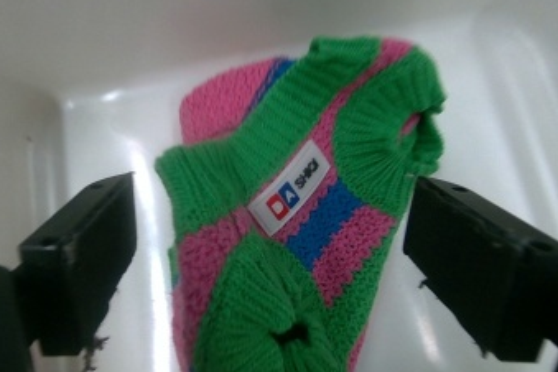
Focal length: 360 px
- the knitted sock @ (221, 101) distance from viewpoint: 14.7 cm
- the knitted sock @ (221, 101) len: 5.2 cm
